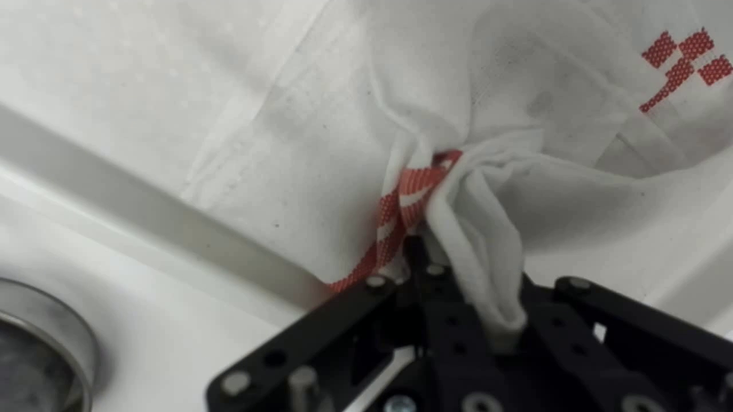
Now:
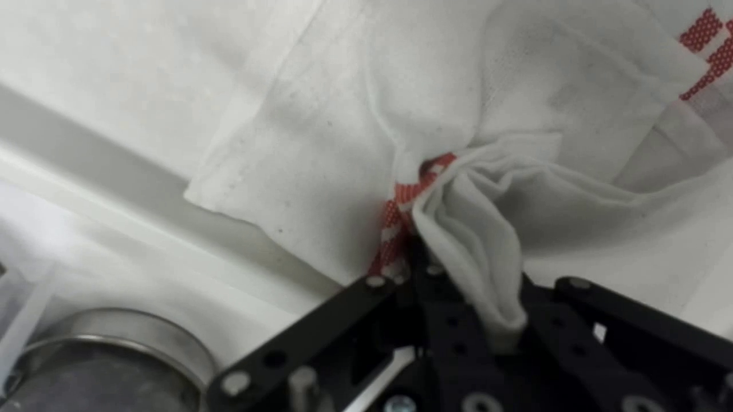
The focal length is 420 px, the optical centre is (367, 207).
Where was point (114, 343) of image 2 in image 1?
out of view
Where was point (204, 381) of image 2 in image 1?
[77, 357]
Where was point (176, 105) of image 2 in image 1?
[58, 69]
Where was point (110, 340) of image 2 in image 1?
out of view
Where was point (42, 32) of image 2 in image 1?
out of view
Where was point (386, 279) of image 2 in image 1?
on the gripper
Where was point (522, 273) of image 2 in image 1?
on the gripper
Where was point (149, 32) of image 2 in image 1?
out of view
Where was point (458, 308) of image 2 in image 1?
on the gripper
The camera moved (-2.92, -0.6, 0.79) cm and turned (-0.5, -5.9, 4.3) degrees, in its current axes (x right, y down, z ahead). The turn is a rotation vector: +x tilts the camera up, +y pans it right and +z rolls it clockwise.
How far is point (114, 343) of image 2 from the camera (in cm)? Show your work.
Same point in image 1: out of view, so can't triangulate
Depth by eye ≈ 17.8 cm
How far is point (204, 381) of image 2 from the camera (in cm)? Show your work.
Same point in image 1: (77, 357)
Lens distortion: small
Without the rotation = (77, 357) rotated by (0.5, 5.9, -4.3) degrees = (148, 362)
Disparity in x = 148 − 204 = -56 px
Pixels from centre = 148 − 367 = -219 px
Depth = (focal length × move right − pixels from centre × move ahead) / disparity = (420 × (-2.92) − (-219) × 0.79) / (-56) = (-1226.4 − (-173.01)) / (-56) = -1053.39 / (-56) = 18.8 cm
